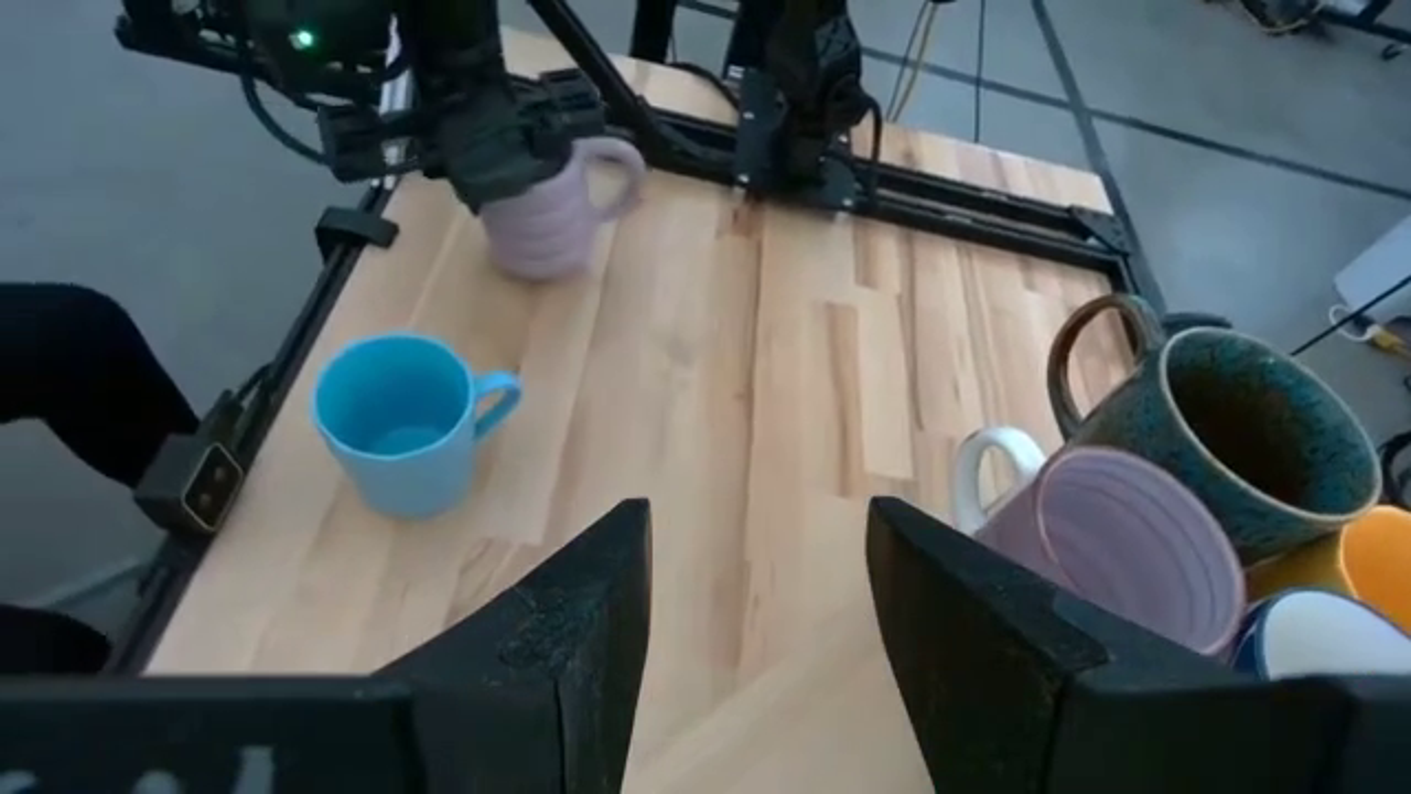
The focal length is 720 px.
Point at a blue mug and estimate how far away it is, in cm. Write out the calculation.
Pixel: (400, 393)
Edge pixels: (364, 498), (442, 343)
Apparent size = sqrt((442 - 364)^2 + (498 - 343)^2) = 174 px
Real size ≈ 10.5 cm
Distance = focal length * real size / apparent size = 720 * 10.5 / 174 = 43.4 cm
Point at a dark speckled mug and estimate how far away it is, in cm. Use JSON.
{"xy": [1222, 411], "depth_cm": 35.4}
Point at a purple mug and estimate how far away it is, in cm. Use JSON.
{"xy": [1099, 521], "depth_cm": 31.5}
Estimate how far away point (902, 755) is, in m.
0.31
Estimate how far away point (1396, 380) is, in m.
2.31
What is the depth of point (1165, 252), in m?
2.46
